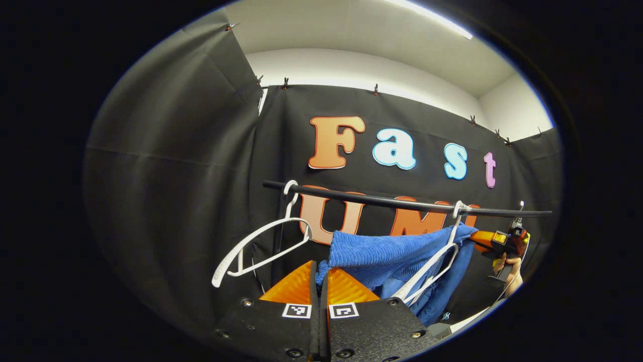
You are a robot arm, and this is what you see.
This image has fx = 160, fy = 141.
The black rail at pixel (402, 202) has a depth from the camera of 246 millimetres.
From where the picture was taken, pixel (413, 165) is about 689 millimetres away.
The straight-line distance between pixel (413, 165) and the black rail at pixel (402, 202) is 558 millimetres.
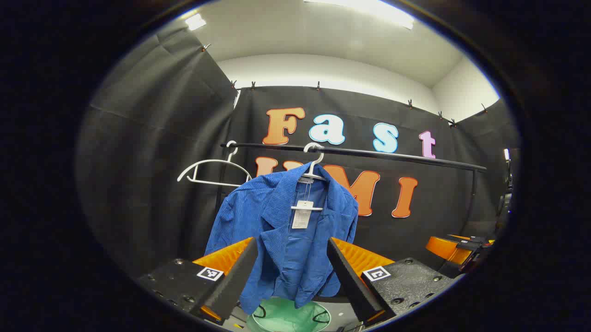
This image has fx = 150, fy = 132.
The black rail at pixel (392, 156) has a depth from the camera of 304 millimetres.
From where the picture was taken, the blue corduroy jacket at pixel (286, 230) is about 313 millimetres away.
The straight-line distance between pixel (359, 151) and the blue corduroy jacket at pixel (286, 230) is 274 millimetres.
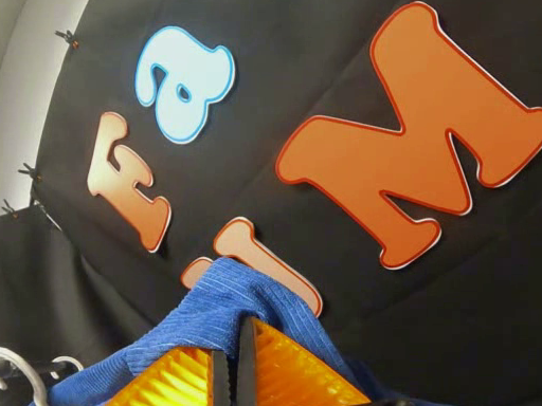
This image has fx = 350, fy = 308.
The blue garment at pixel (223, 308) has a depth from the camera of 140 millimetres.
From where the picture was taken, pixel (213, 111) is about 586 millimetres away.
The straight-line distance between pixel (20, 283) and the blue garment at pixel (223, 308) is 887 millimetres.
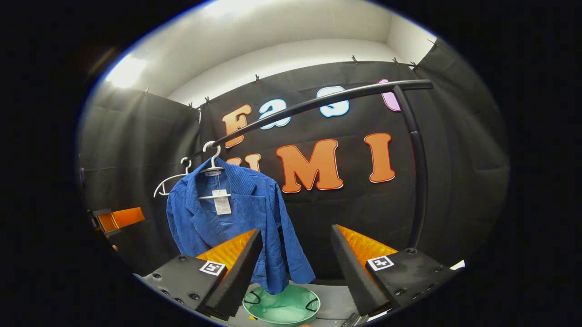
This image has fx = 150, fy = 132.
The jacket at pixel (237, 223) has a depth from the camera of 440 millimetres.
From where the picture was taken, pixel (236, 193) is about 410 millimetres away.
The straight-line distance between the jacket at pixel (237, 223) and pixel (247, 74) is 1345 millimetres.
